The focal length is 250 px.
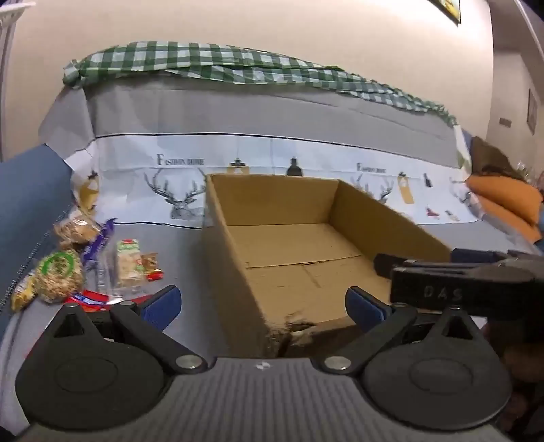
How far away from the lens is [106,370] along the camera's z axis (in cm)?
4.9

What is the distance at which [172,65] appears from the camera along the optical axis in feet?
1.754

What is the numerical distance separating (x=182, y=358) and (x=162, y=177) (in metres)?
0.623

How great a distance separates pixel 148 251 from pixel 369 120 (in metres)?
0.815

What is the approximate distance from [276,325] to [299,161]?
25.34 inches

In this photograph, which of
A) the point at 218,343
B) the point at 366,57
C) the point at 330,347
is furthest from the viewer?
the point at 366,57

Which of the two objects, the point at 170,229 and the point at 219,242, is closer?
the point at 219,242

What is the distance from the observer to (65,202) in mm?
429

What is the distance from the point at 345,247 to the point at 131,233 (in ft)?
1.373

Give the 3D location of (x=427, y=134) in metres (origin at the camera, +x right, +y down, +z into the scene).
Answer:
(0.736, -0.422, 0.917)

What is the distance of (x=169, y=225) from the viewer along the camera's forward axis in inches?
19.62

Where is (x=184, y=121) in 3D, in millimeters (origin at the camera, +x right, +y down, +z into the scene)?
(-212, -281, 610)

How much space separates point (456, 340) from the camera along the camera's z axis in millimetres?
57

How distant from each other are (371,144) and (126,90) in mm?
801

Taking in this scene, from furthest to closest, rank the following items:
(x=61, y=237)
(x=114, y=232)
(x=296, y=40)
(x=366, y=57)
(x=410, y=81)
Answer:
(x=410, y=81) > (x=366, y=57) > (x=296, y=40) > (x=114, y=232) > (x=61, y=237)

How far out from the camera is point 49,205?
1.149 feet

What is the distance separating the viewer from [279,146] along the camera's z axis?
0.708 meters

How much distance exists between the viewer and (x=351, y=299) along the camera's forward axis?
0.124 m

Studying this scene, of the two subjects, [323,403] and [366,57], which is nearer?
[323,403]

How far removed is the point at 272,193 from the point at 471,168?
4.189ft

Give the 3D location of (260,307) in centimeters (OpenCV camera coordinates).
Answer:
(-0.3, 5.4, 16.4)

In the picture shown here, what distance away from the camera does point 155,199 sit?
0.600m

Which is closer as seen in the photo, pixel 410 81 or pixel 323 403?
pixel 323 403
